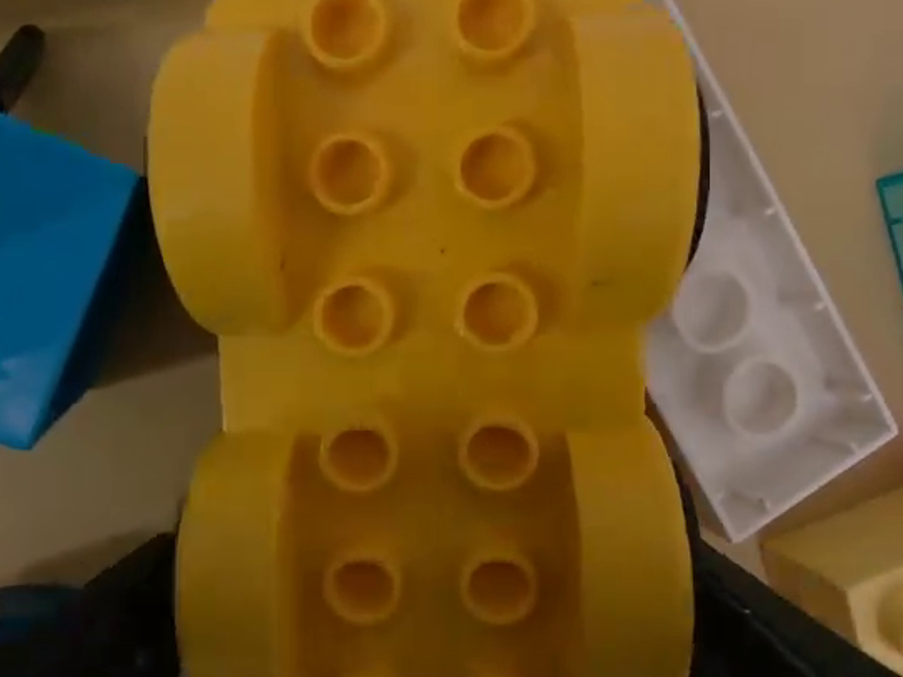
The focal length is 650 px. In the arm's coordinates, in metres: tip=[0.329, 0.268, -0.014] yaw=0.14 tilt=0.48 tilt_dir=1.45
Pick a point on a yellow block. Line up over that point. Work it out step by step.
Yellow block: pixel (429, 255)
Spot straight below the gripper: (420, 566)
Error right in the picture ≈ -0.001 m
Error up in the picture ≈ 0.043 m
Picture right, in the arm's axes = (cos(yaw), sin(yaw)) = (cos(0.14), sin(0.14)) = (0.990, 0.140)
Picture up, in the arm's axes = (-sin(yaw), cos(yaw)) = (-0.140, 0.990)
Move = error right * picture right + error up * picture up = -0.001 * (0.990, 0.140) + 0.043 * (-0.140, 0.990) = (-0.007, 0.042) m
New position = tip + move = (0.329, 0.268) + (-0.007, 0.042) = (0.322, 0.310) m
Distance to move = sqrt((-0.007)^2 + 0.042^2) = 0.043 m
Lined up before moving (within 0.02 m)? 0.043 >= 0.02, so no
